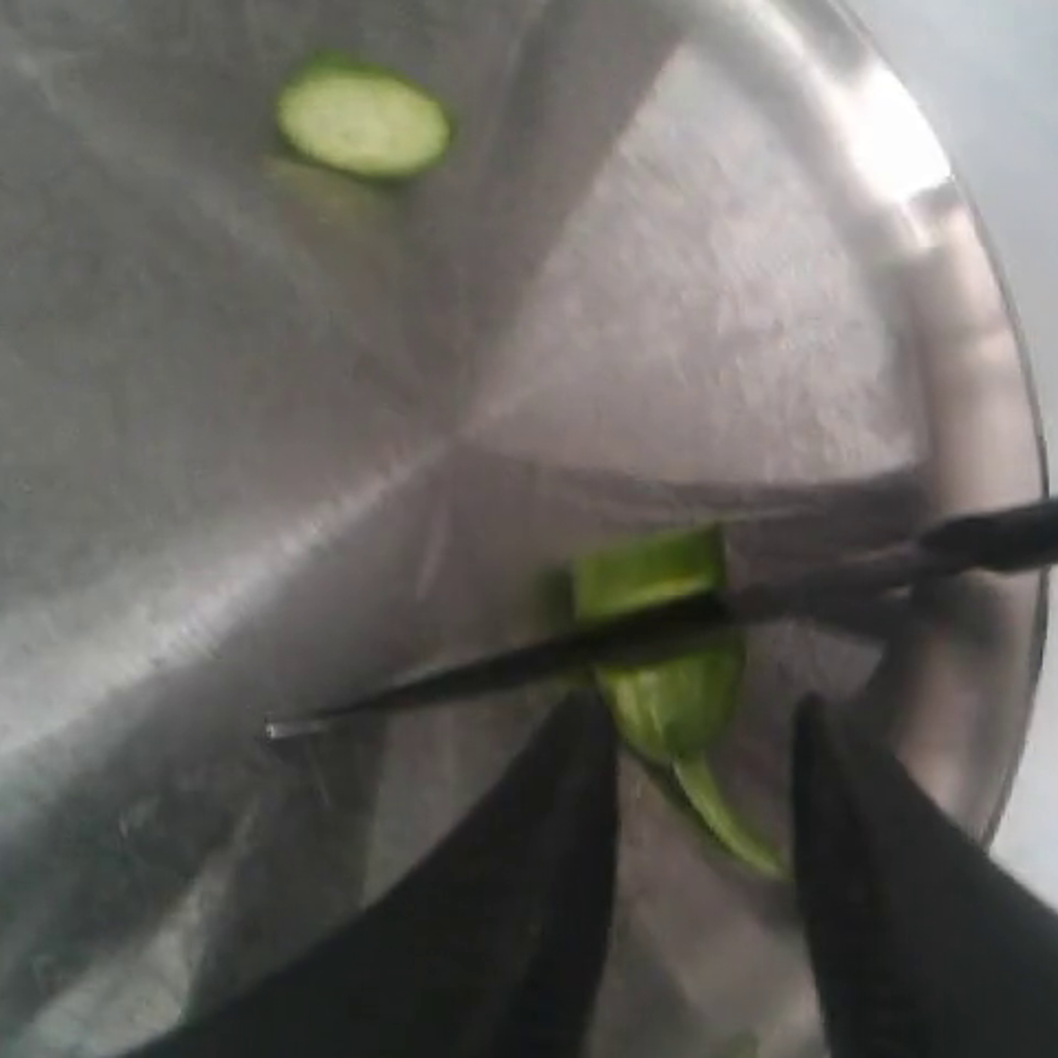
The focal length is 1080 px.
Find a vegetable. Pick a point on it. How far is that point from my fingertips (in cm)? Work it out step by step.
Where the fingertips would meet: at (709, 768), depth ≈ 12.0 cm
Vegetable: at (351, 115), depth ≈ 17.2 cm
Forward = object depth − fingertip depth = 17.2 − 12.0 = 5.2 cm
Right of the fingertips ≈ -5.5 cm
Down from the fingertips ≈ -8.9 cm
Total distance = √(forward² + right² + down²) = √(5.2² + (-5.5)² + (-8.9)²) = 11.7 cm
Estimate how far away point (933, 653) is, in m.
0.225
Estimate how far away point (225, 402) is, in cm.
16.7
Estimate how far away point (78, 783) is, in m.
0.148
